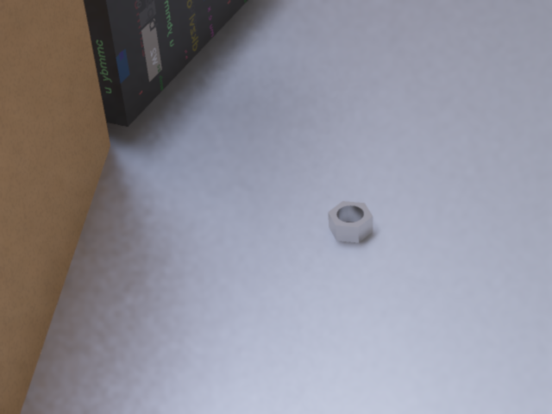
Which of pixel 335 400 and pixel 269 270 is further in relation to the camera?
pixel 269 270

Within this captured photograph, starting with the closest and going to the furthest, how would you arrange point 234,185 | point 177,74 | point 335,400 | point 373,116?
point 335,400
point 234,185
point 373,116
point 177,74

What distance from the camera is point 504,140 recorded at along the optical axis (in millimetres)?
419

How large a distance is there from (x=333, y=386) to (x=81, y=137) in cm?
12.7

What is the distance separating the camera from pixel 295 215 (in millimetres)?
394

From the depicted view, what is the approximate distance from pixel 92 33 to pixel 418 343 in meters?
0.167

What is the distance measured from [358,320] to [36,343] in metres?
0.096

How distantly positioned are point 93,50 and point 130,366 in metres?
0.134

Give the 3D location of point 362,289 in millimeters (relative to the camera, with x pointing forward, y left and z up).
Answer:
(363, -27, -26)

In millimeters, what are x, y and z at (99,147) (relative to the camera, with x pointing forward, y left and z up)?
(418, 63, 21)

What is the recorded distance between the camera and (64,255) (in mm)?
374

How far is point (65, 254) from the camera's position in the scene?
0.376 m

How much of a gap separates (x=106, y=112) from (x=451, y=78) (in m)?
0.133

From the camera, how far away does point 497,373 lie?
331 millimetres

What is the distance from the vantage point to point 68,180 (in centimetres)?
37.9

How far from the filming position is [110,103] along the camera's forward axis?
43.7cm

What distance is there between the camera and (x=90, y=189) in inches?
15.99

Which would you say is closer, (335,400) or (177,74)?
(335,400)

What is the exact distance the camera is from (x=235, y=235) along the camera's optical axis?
38.7 cm

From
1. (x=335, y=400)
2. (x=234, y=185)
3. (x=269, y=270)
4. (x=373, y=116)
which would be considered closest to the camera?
(x=335, y=400)

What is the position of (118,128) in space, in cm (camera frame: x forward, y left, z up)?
(44.2, 5.9, 3.0)

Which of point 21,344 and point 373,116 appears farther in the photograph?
point 373,116

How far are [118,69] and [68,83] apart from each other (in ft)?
0.160
